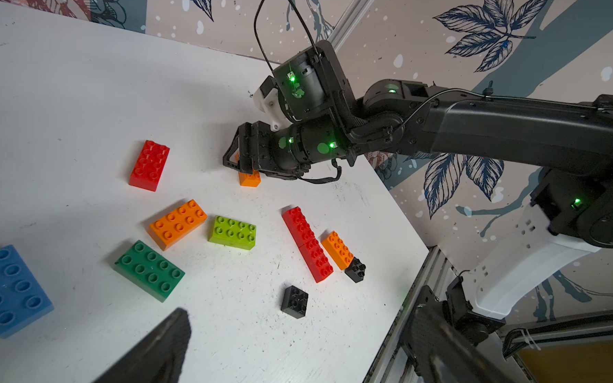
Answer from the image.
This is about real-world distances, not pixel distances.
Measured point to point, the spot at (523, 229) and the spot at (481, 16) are 51.3 cm apart.
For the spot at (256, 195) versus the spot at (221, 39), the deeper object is the spot at (221, 39).
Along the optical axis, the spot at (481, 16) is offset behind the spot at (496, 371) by 49.1 cm.
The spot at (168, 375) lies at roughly 8.2 cm from the camera.
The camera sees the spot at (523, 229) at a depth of 32.8 cm.
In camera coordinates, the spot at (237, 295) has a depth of 31.6 cm.
